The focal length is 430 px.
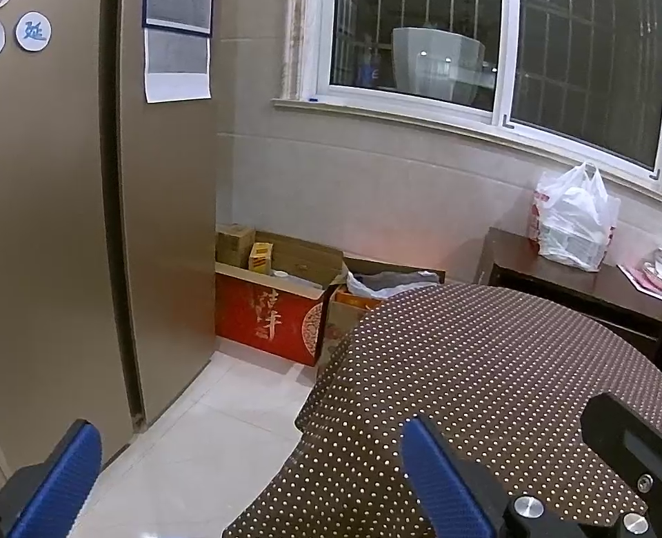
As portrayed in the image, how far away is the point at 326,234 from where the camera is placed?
166.4 centimetres

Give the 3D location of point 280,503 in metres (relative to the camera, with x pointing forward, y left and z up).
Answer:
(0.408, 0.047, -0.251)

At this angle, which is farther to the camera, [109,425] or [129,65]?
[109,425]

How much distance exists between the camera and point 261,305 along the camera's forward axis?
1.57m

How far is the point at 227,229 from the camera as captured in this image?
1.63 meters

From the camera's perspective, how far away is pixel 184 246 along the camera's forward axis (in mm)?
1178

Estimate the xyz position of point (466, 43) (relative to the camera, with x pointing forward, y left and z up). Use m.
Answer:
(1.424, -0.553, 0.862)

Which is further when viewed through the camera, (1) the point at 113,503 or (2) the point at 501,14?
(2) the point at 501,14

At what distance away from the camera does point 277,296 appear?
153.1cm

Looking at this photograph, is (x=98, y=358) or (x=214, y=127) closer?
(x=98, y=358)

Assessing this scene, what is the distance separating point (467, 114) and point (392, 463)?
56.20 inches

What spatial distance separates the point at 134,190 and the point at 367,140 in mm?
873

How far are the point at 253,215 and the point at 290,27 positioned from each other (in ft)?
2.55

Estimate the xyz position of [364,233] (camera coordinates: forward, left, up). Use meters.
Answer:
(1.616, -0.128, 0.135)

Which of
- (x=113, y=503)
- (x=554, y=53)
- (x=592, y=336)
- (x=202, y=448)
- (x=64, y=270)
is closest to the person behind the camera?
(x=592, y=336)

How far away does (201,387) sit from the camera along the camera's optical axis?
1.39 m

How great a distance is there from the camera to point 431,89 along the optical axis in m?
1.53

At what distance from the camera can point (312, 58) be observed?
4.891 ft

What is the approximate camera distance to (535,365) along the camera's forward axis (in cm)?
53.2

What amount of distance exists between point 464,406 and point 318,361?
1.20 metres

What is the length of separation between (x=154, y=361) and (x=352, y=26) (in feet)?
4.72

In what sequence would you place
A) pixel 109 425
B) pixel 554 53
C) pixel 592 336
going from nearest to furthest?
pixel 592 336, pixel 109 425, pixel 554 53

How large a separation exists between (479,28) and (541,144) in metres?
0.50
